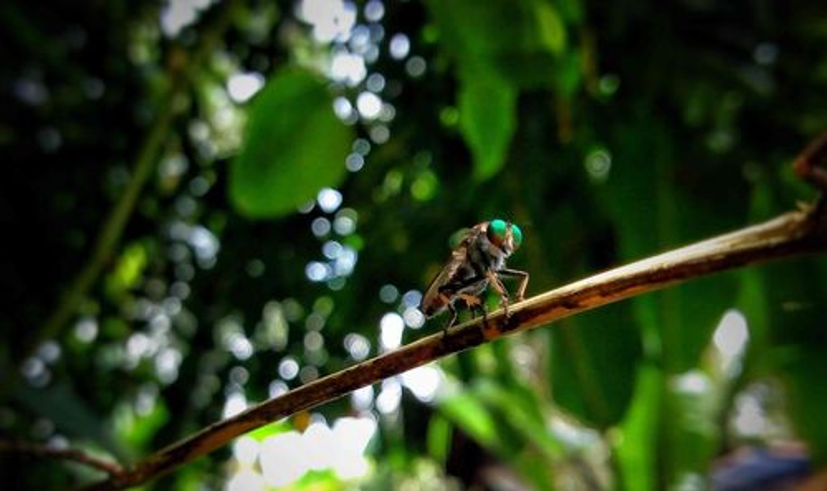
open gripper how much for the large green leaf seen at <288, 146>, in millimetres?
approx. 42 millimetres
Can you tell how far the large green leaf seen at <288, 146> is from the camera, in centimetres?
approx. 53.7 centimetres
